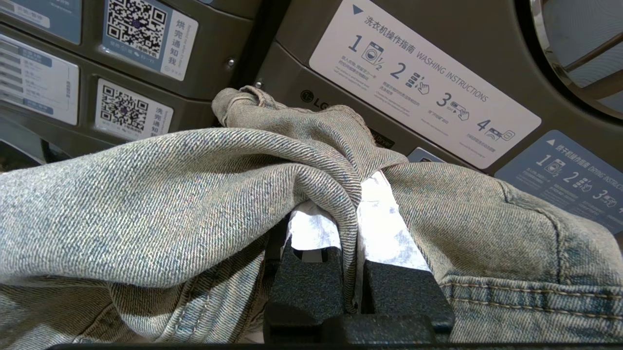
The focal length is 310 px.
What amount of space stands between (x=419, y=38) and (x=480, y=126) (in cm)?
14.2

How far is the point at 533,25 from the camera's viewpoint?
318mm

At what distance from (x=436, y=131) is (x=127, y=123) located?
44.5 cm

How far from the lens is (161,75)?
0.416 meters

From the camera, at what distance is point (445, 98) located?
0.379 metres

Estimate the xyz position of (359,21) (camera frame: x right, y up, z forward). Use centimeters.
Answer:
(4.9, 16.6, 33.6)

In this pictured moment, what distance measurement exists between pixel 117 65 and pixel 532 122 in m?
0.530

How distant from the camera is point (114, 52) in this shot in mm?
394

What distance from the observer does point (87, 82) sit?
421mm

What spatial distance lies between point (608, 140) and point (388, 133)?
0.274 m

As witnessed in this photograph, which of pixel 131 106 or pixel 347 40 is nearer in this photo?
pixel 347 40

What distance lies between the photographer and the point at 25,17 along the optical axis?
35.9 cm

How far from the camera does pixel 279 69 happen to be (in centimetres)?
39.4

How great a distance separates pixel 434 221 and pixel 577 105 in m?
0.375

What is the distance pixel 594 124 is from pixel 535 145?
6.4 centimetres

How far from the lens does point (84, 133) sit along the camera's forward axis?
481 millimetres

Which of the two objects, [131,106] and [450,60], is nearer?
[450,60]

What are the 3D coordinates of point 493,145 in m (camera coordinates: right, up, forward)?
(0.236, 0.042, 0.415)

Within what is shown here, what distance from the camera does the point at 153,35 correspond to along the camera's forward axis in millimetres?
379

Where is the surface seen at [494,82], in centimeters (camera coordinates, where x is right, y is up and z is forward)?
(20.6, 10.8, 36.0)

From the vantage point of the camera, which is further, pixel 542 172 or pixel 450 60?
pixel 542 172
